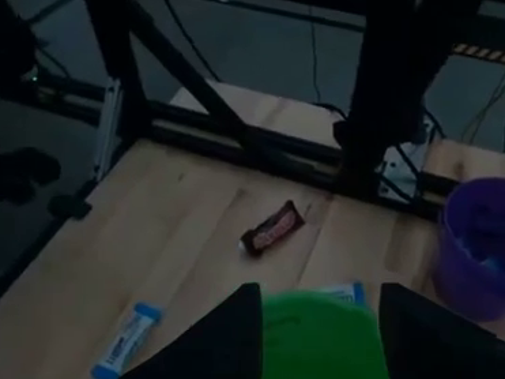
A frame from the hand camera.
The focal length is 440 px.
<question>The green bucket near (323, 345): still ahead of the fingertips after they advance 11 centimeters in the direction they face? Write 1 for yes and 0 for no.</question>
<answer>1</answer>
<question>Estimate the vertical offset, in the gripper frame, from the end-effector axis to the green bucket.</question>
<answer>The TCP, moving up or down in the tool frame to center on the green bucket, needs to go 20.4 centimeters down.</answer>
